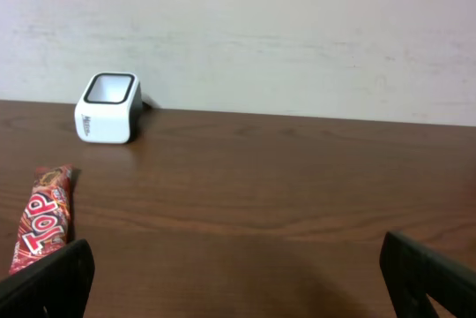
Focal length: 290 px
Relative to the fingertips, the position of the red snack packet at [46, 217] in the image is higher.
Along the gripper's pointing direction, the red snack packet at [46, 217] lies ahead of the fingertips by 0.18 m.
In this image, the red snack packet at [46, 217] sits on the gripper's left.
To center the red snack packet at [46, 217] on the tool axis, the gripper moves 0.20 m to the left and 0.11 m down.
